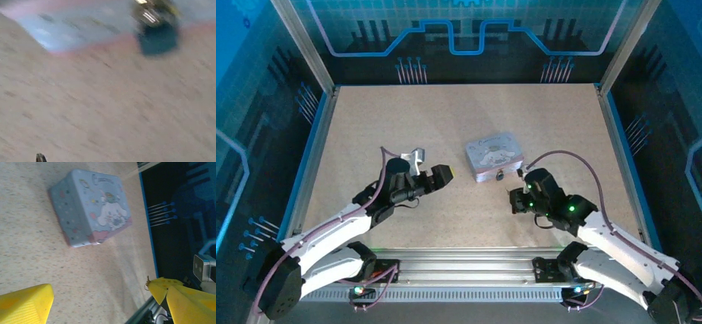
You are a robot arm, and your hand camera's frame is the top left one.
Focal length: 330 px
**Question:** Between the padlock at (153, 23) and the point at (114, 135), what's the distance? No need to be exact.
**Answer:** ~74 millimetres

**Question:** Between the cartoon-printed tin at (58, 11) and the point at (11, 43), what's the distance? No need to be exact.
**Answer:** ~89 millimetres

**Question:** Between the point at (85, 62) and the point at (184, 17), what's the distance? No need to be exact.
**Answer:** ~73 millimetres

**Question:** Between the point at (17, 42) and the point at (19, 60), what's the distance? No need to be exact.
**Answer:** ~17 millimetres

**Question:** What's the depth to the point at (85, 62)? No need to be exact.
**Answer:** ~238 millimetres

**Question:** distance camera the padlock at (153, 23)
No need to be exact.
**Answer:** ~197 millimetres

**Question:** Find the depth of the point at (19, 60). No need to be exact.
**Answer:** ~253 millimetres

